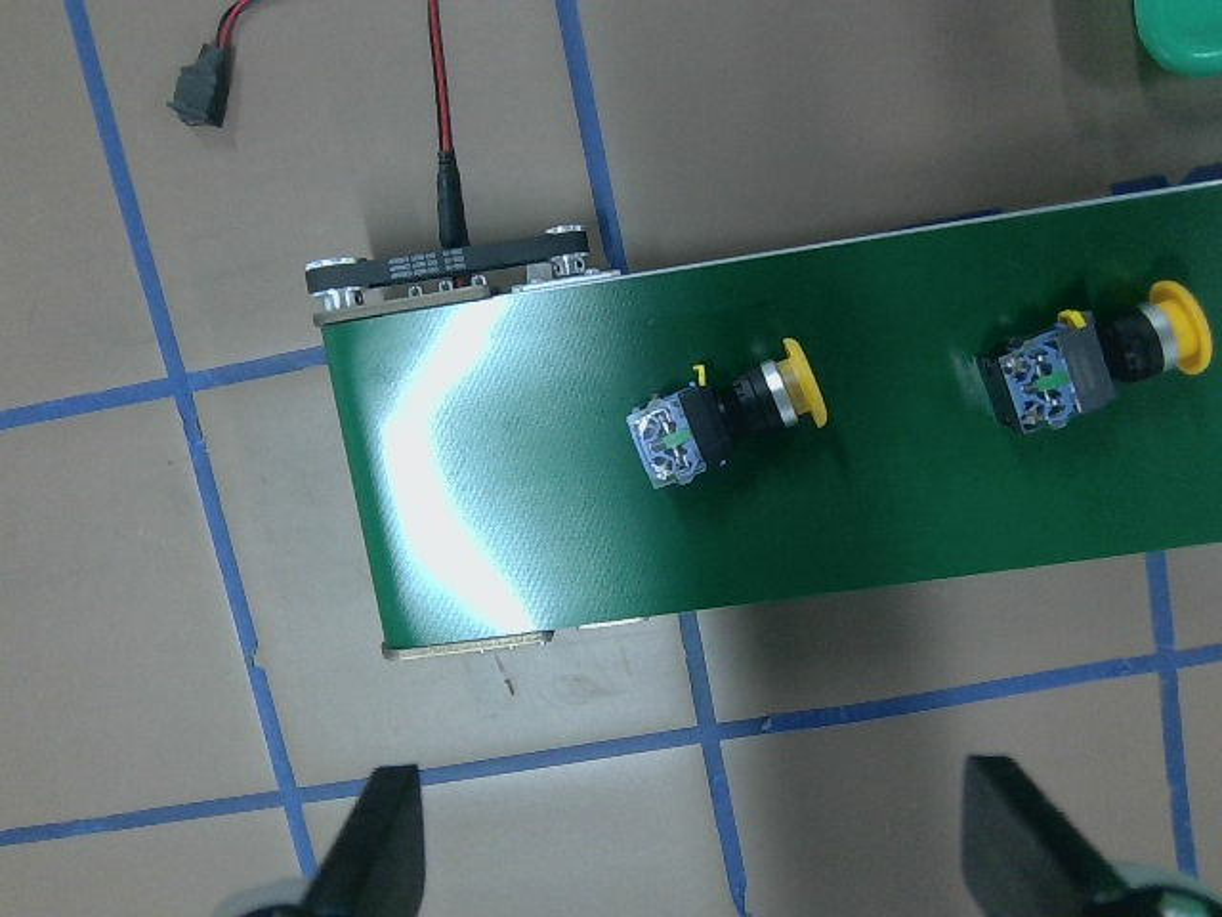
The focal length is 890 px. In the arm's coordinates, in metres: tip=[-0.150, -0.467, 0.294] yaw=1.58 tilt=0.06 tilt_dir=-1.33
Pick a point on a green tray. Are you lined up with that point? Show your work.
Green tray: pixel (516, 516)
Where the gripper would land: (678, 525)
Gap right in the image ≈ -0.072 m
Gap up in the image ≈ 0.005 m
Image right, in the arm's axes = (cos(yaw), sin(yaw)) = (cos(1.58), sin(1.58)) = (-0.009, 1.000)
Image up, in the arm's axes = (-sin(yaw), cos(yaw)) = (-1.000, -0.009)
Move = gap right * image right + gap up * image up = -0.072 * (-0.009, 1.000) + 0.005 * (-1.000, -0.009) = (-0.004, -0.072) m
New position = tip + move = (-0.150, -0.467) + (-0.004, -0.072) = (-0.154, -0.539) m
Distance to move = sqrt((-0.004)^2 + (-0.072)^2) = 0.072 m
Lined up (within 0.02 m)? 0.072 >= 0.02, so no
